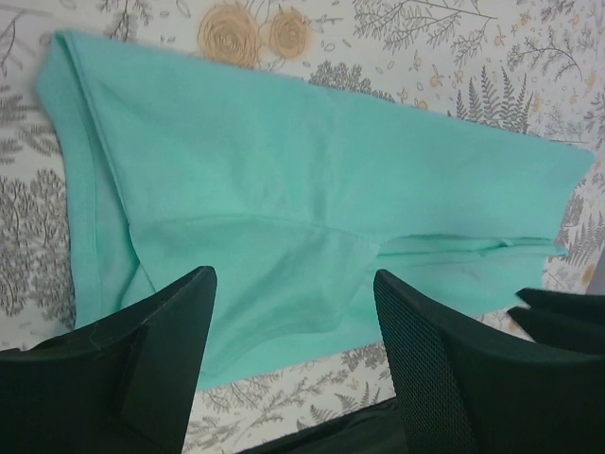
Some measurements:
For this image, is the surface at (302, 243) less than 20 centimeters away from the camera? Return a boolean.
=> false
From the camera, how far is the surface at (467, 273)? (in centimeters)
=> 43.8 centimeters.
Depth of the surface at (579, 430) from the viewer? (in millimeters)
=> Estimated at 45 millimeters.
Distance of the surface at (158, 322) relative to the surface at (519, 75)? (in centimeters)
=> 42.7 centimeters or so.
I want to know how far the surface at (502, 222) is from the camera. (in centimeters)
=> Looks like 42.3 centimeters.
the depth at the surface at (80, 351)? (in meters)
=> Somewhere near 0.065 meters.
